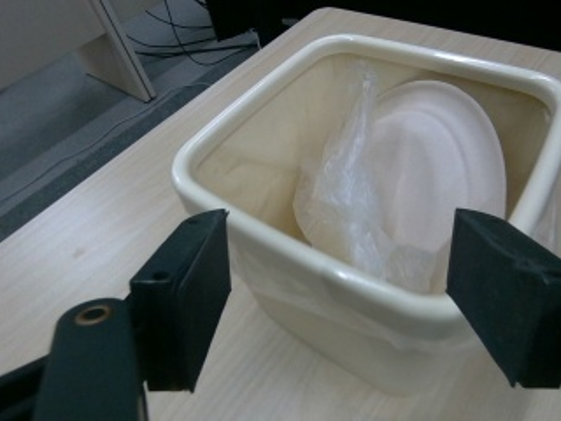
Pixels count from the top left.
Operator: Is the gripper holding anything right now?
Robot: No, its jaws are open
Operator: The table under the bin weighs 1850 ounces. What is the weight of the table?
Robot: 1850 ounces
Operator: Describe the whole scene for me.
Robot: A cream plastic bin stands on a light wood-look table, with a pale oval plate-like item and some clear crinkled plastic inside it. Two dark gripper jaws reach in from the lower part of the view. Behind the table there is a grey floor with dark cables and part of some furniture.
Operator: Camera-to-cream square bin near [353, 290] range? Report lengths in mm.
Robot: About 133 mm.
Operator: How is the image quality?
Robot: Slightly soft and low-resolution, with dim indoor light
